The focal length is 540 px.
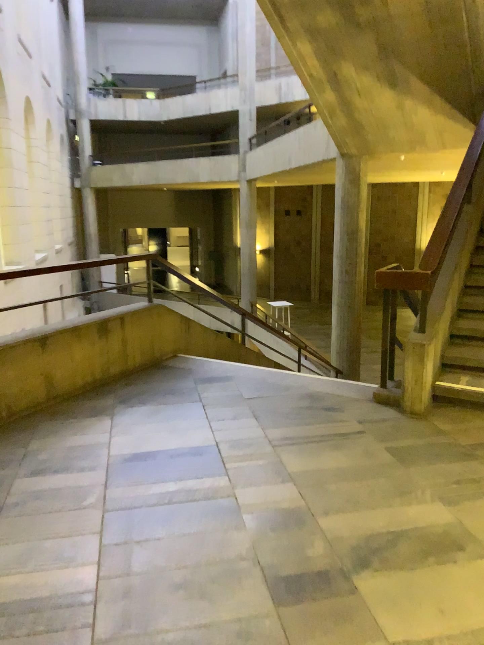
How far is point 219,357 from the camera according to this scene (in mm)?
4754

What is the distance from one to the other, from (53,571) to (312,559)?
97 cm

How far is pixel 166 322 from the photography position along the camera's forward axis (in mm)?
4805

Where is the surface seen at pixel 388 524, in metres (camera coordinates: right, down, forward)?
(0.62, 0.88, 2.27)

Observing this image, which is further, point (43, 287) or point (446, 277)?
point (43, 287)

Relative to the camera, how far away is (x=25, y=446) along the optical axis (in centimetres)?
304

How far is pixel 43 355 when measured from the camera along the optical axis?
3.64 meters

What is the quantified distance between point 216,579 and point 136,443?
4.07ft

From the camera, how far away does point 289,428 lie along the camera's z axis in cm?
326

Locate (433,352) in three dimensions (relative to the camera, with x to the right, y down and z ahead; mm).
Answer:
(1282, 249, 3570)

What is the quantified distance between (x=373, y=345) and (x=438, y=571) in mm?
2473

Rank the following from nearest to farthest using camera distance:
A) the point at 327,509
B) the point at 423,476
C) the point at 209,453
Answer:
the point at 327,509 < the point at 423,476 < the point at 209,453

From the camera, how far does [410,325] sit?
12.5 feet

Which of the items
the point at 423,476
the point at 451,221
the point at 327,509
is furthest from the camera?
the point at 451,221

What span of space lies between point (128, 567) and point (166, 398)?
180cm

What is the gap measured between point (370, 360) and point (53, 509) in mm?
2692

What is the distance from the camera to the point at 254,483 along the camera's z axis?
2.61m

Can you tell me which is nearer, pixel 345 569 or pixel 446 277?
pixel 345 569

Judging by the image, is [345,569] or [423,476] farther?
[423,476]

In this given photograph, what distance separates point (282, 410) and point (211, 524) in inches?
53.1

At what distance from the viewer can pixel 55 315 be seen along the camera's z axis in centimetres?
378

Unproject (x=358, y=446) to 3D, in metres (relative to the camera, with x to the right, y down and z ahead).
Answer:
(0.66, 0.73, 3.01)

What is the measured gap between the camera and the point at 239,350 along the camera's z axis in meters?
4.95
